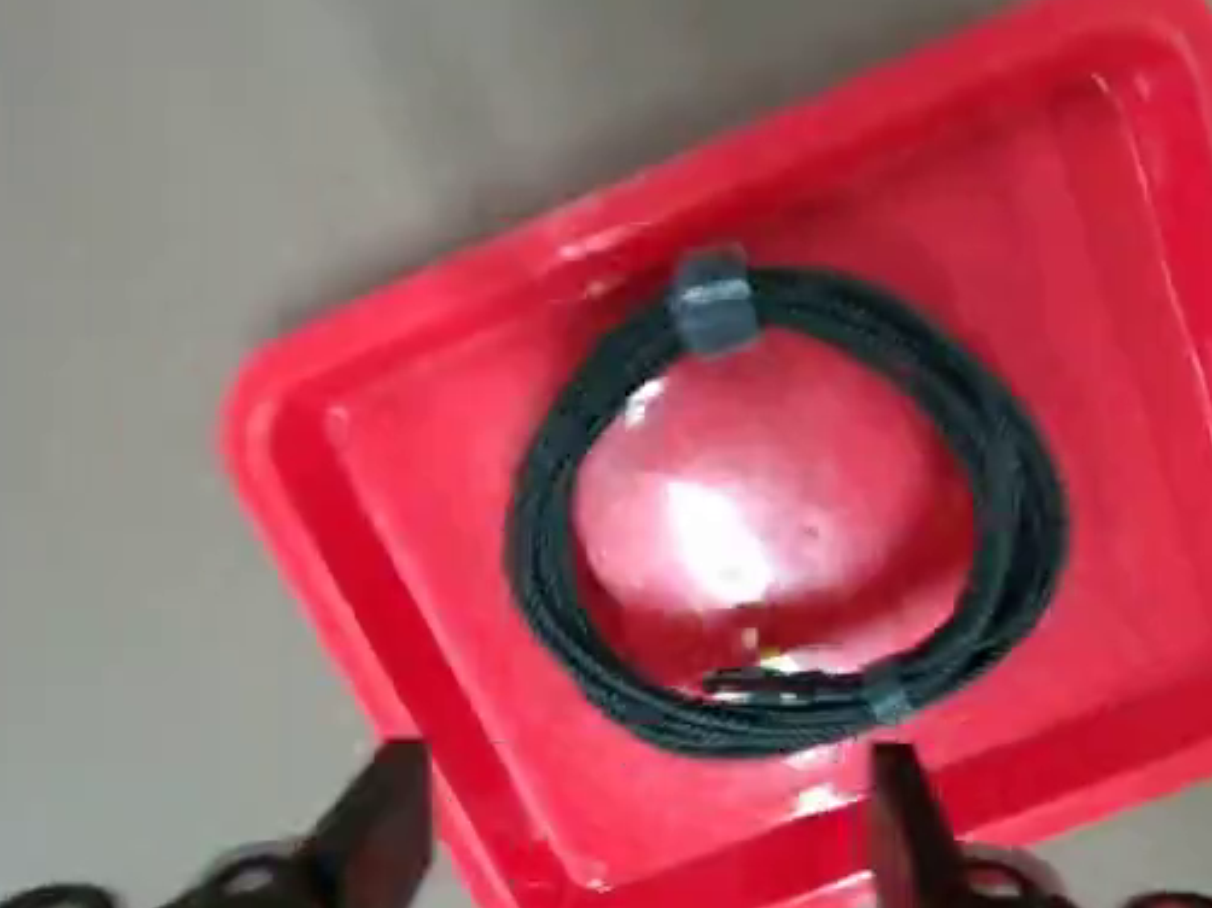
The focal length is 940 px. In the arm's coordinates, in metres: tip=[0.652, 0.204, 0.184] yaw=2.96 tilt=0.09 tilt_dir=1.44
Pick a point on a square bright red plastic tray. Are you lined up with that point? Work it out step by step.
Square bright red plastic tray: pixel (1138, 358)
Spot straight below the gripper: (689, 499)
Error right in the image ≈ 0.155 m
Error up in the image ≈ 0.049 m
Image right, in the arm's axes = (cos(yaw), sin(yaw)) = (cos(2.96), sin(2.96)) = (-0.984, 0.181)
Image up, in the arm's axes = (-sin(yaw), cos(yaw)) = (-0.181, -0.984)
Move = error right * image right + error up * image up = 0.155 * (-0.984, 0.181) + 0.049 * (-0.181, -0.984) = (-0.161, -0.020) m
Goal = tip + move = (0.652, 0.204) + (-0.161, -0.020) = (0.491, 0.184) m
Distance to move = sqrt((-0.161)^2 + (-0.020)^2) = 0.162 m
Lined up (within 0.02 m)? 0.162 >= 0.02, so no
